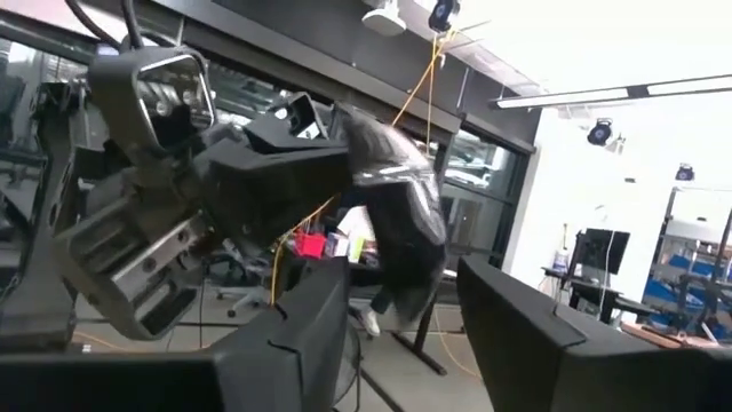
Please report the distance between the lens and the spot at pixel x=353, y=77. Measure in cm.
Approx. 352.6 cm.
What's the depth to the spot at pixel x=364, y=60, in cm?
Approx. 356.1 cm.
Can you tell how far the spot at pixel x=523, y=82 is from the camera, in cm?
Approx. 419.4 cm.
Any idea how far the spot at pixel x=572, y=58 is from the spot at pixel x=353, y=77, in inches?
Approx. 83.3 in.
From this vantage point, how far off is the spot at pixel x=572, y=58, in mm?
Approx. 3554 mm.
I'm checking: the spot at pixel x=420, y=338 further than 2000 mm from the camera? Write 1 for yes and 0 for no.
1
